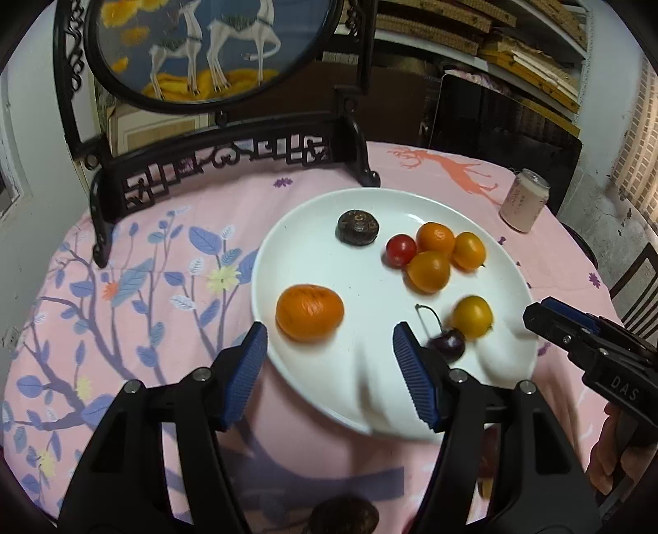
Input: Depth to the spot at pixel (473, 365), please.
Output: Around 6.6 in
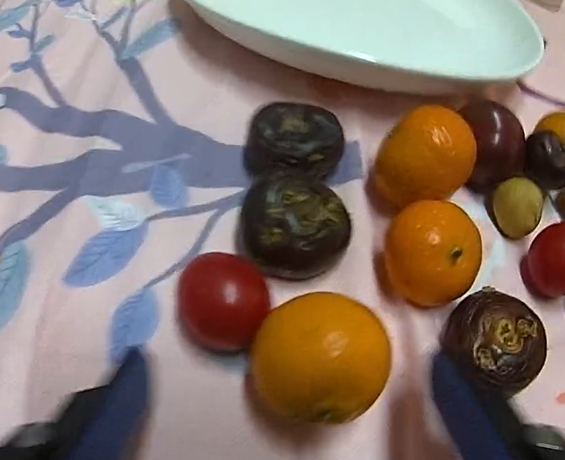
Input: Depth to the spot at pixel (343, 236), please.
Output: Around 5.9 in
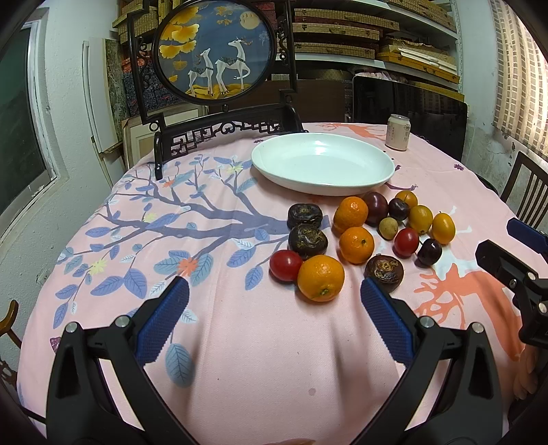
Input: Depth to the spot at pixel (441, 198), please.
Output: Around 11.2 in
